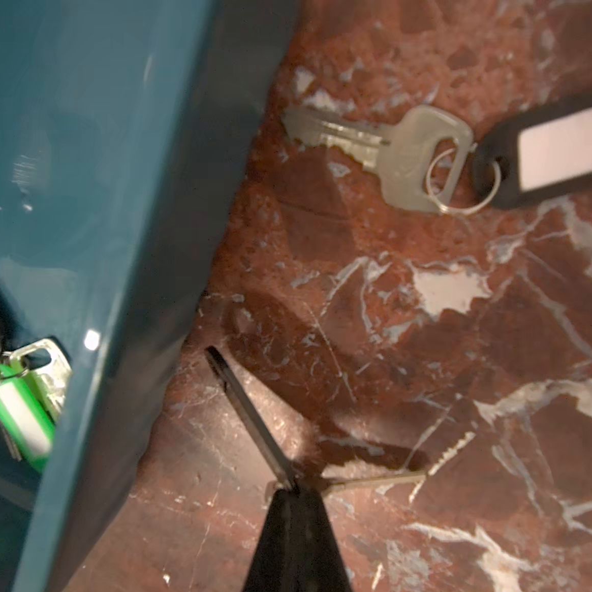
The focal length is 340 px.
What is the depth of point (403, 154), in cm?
9.5
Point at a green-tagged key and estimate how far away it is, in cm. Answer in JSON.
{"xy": [8, 395], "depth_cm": 13.3}
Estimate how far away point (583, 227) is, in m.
0.093
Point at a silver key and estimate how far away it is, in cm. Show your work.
Location: (392, 149)
Edge pixels: (292, 107), (459, 175)
Span in the image = √((459 − 292)² + (175 − 107)²) = 180 px
True span ≈ 5.1 cm
Depth = focal length × true span / span in the image = 340 × 5.1 / 180 = 9.6 cm
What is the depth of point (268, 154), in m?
0.104
